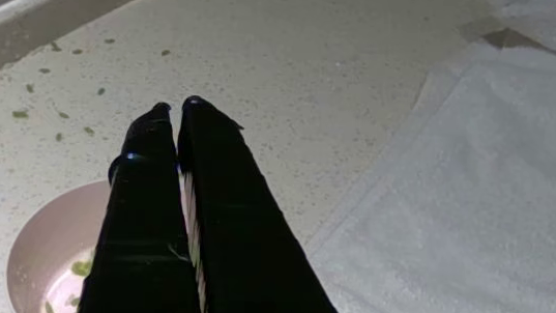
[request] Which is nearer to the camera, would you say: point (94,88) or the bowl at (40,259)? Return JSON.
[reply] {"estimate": "bowl at (40,259)"}
